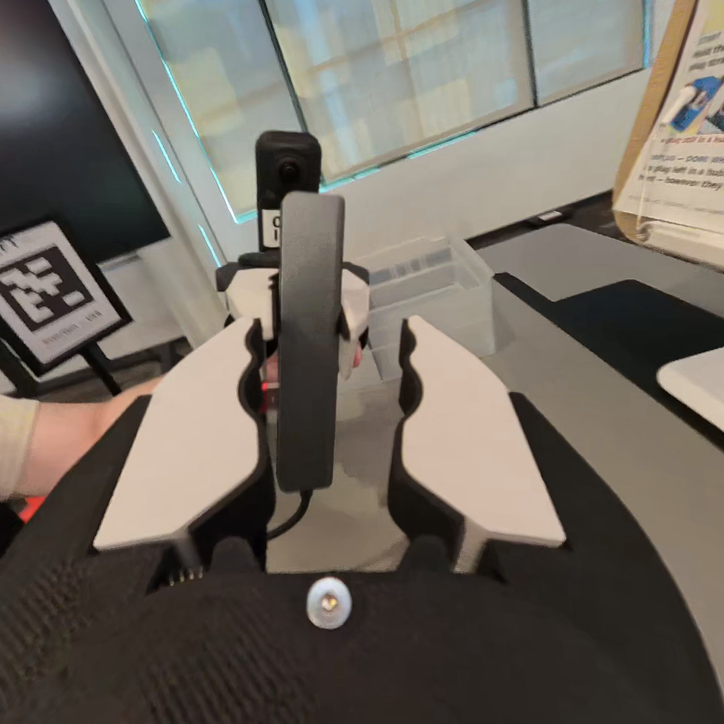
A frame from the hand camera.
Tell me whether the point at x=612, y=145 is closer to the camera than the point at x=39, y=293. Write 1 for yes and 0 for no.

0

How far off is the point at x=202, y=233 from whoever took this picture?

2.49 meters.

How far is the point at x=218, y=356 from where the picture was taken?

0.10 meters.

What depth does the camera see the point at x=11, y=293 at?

0.75 meters.

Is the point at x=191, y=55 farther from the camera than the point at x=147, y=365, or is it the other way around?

The point at x=147, y=365.

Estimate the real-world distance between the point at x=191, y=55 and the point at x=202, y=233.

1.09 meters.

